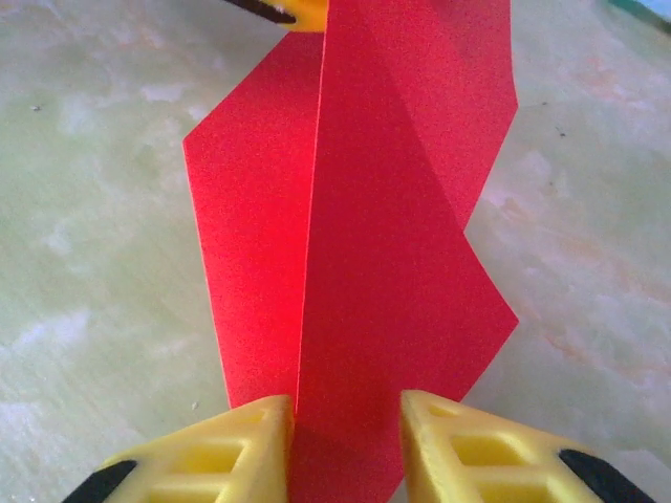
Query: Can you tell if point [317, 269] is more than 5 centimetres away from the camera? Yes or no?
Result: Yes.
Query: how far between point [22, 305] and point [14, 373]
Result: 1.8 centimetres.
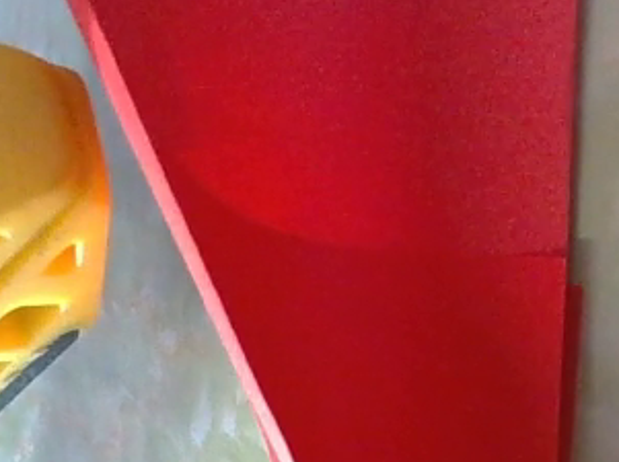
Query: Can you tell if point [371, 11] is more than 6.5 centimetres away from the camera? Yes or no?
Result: Yes.
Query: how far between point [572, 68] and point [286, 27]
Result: 3.1 centimetres.
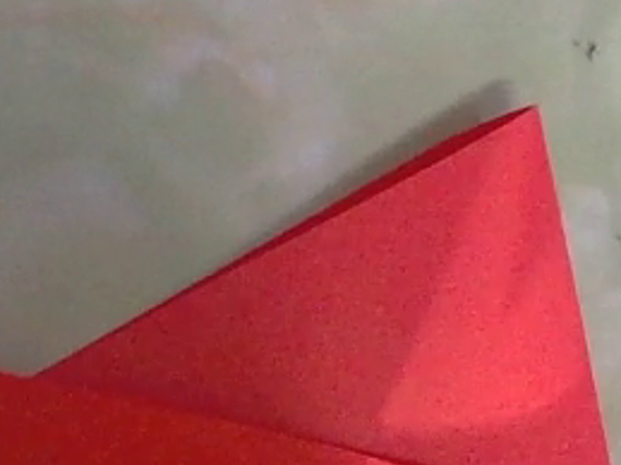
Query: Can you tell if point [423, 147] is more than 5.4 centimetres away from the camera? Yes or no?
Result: Yes.
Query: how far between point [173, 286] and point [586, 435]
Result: 6.9 centimetres.
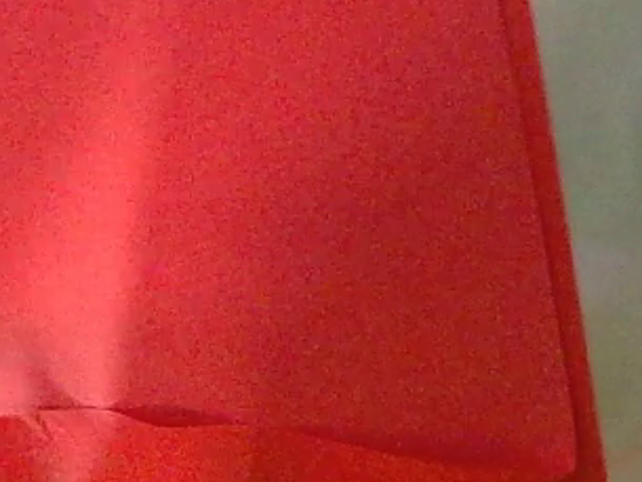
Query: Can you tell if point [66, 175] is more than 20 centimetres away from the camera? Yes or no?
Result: No.
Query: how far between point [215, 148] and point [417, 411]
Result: 3.0 centimetres.
